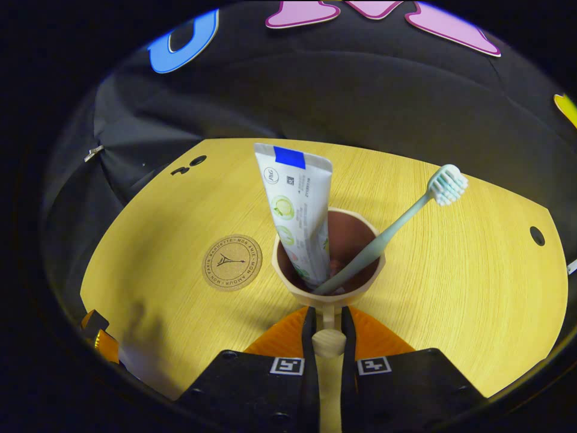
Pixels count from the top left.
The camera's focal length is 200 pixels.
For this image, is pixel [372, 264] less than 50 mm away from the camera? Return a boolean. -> false
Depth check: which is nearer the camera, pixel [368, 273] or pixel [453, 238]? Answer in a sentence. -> That would be pixel [368, 273].
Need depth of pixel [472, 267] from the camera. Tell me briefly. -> 147 mm.
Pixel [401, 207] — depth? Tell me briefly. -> About 247 mm.
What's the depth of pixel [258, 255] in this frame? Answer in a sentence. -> Its depth is about 233 mm.
